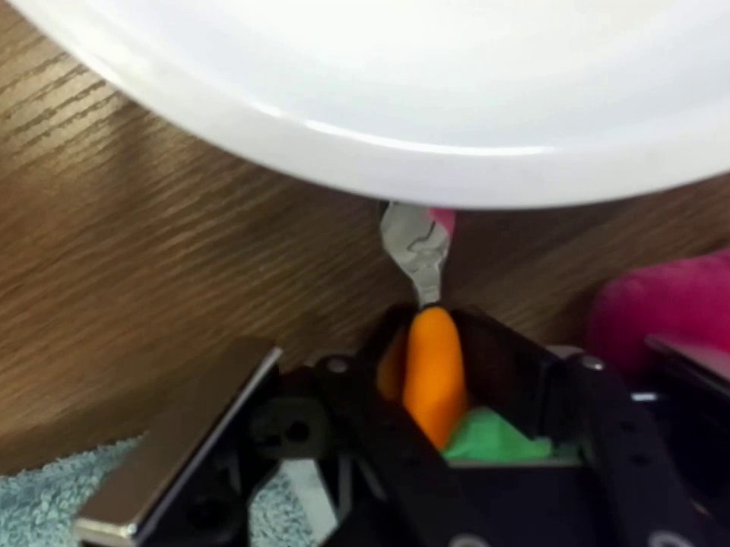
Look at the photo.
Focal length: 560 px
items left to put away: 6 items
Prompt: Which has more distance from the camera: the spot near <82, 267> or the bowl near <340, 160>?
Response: spot near <82, 267>

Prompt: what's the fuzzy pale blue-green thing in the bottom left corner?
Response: it looks like a towel or a piece of terry cloth.

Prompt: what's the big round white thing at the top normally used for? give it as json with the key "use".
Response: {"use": "holding or serving food"}

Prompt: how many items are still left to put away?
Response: there are 6 items left to put away.

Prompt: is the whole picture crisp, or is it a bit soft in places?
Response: a bit soft and blurry

